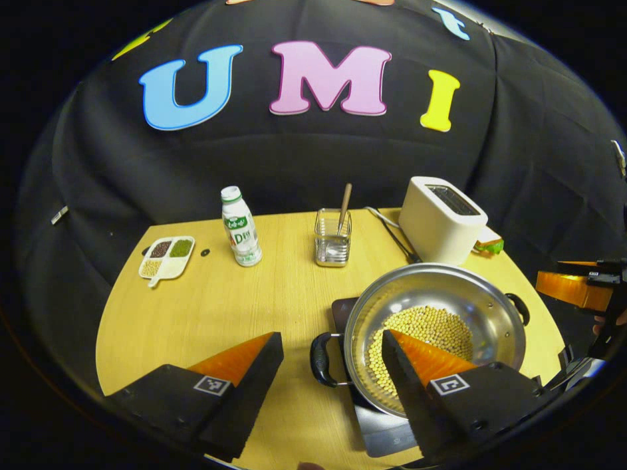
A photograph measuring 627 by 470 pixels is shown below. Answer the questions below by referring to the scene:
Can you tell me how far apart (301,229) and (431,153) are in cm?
55.2

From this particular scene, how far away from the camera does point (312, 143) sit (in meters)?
0.57

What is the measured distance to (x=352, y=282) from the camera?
424mm

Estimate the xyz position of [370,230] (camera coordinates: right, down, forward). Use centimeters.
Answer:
(15.7, -1.5, 57.8)

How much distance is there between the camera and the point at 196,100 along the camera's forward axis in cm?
39.0

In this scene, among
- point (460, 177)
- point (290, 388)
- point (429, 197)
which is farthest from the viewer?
point (460, 177)

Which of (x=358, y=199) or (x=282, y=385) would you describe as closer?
(x=282, y=385)

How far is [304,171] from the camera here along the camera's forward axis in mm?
622

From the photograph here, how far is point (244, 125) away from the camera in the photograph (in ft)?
1.59

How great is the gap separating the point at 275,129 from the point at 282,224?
31.3 centimetres

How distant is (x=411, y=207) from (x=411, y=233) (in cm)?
7.6

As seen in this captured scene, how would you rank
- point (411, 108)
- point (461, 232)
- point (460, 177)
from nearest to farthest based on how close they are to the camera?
point (461, 232) → point (411, 108) → point (460, 177)

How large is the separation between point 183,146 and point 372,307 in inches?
25.08

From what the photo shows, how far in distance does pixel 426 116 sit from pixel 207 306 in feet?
2.79

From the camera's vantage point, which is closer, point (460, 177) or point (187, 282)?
point (187, 282)

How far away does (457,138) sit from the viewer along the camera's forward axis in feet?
1.93

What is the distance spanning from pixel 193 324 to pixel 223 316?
70mm

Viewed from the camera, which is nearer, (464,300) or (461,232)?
(464,300)

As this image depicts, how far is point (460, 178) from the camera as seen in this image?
0.73 metres

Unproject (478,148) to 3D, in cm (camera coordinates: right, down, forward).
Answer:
(68.4, -42.3, 62.5)

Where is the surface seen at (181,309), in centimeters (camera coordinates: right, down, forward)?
(-28.1, 17.5, 36.2)

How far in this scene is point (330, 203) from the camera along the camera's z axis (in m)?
0.72

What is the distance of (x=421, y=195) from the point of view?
441 mm
